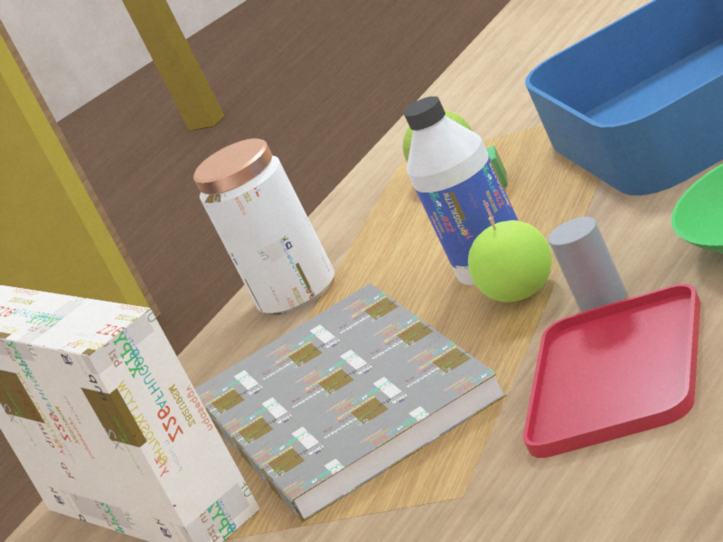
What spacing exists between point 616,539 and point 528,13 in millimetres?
992

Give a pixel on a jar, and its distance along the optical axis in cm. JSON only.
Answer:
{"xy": [264, 227], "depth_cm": 173.3}

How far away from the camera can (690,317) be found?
4.757 feet

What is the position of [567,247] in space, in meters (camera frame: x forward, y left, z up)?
(1.513, -0.148, 0.017)

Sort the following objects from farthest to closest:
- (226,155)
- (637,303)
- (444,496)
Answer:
1. (226,155)
2. (637,303)
3. (444,496)

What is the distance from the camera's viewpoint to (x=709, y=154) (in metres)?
1.67

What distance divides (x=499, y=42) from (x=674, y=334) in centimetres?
73.5

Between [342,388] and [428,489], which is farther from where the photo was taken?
[342,388]

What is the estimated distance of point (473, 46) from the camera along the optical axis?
2153 millimetres

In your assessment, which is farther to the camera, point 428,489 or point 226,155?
point 226,155

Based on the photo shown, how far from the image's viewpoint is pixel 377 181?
1.95 m

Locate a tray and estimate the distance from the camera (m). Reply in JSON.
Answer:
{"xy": [615, 371], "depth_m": 1.446}

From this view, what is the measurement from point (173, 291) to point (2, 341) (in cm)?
247.2

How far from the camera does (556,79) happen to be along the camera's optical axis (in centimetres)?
184.6

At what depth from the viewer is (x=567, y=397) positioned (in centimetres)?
144.4

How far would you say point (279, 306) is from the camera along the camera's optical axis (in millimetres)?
1765

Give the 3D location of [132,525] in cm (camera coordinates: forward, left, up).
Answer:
(153.1, 16.7, -18.5)

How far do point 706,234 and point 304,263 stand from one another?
1.205 feet

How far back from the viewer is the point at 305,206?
13.305 ft
